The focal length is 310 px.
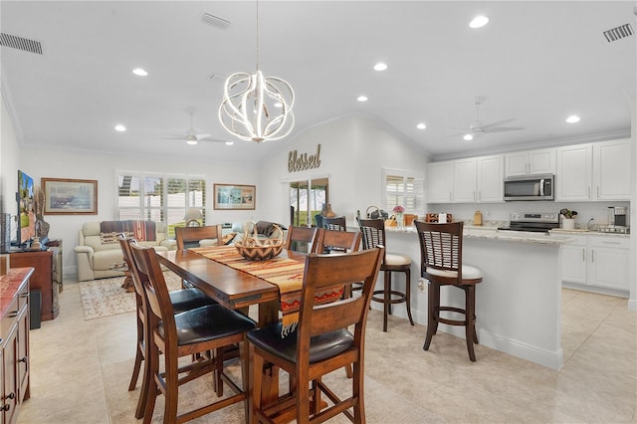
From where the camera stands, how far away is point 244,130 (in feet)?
19.8

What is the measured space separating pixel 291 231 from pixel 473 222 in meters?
5.05

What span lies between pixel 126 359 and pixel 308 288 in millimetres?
2261

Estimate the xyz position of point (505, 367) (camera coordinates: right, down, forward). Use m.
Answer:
(1.47, 1.22, 2.44)

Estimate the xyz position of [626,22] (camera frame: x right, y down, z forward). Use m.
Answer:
(2.80, -1.72, 2.83)

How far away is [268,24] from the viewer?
299 centimetres

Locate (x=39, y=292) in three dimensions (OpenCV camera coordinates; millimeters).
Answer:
(-3060, 878, 3408)

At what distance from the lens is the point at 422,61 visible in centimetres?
368

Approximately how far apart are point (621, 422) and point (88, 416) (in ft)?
10.4

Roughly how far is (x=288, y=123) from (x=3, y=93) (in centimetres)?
397

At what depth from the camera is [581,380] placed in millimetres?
2266

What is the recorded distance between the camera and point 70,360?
257 cm

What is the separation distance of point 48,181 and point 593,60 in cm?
831

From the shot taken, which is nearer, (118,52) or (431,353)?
(431,353)

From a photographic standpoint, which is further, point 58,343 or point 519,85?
point 519,85

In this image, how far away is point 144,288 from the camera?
163 cm

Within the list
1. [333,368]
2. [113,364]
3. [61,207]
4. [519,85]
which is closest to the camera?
[333,368]

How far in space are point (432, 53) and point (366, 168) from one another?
7.45 ft

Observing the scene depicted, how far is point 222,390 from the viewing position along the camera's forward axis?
6.82ft

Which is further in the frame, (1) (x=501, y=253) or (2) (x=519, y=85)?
(2) (x=519, y=85)

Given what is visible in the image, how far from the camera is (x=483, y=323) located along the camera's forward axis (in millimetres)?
2850

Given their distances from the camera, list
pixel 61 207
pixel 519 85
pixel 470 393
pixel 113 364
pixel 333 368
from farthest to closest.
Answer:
pixel 61 207 > pixel 519 85 > pixel 113 364 > pixel 470 393 > pixel 333 368

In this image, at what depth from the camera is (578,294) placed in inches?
181
